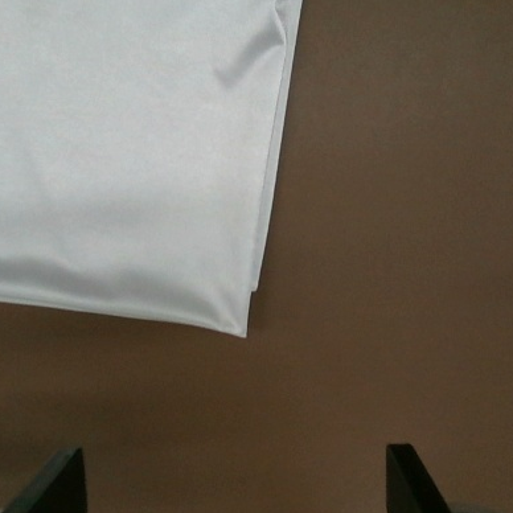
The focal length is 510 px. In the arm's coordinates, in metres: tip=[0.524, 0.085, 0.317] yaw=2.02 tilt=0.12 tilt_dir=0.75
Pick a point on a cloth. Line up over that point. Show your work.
Cloth: pixel (64, 113)
Going straight down, the gripper lands at: (243, 252)
Error right in the image ≈ -0.152 m
Error up in the image ≈ 0.125 m
Image right, in the arm's axes = (cos(yaw), sin(yaw)) = (cos(2.02), sin(2.02)) = (-0.434, 0.901)
Image up, in the arm's axes = (-sin(yaw), cos(yaw)) = (-0.901, -0.434)
Move = error right × image right + error up × image up = -0.152 × (-0.434, 0.901) + 0.125 × (-0.901, -0.434) = (-0.047, -0.191) m
Target = tip + move = (0.524, 0.085) + (-0.047, -0.191) = (0.477, -0.106) m
Distance to move = √((-0.047)² + (-0.191)²) = 0.197 m
Lined up before moving (within 0.02 m)? 0.197 ≥ 0.02, so no
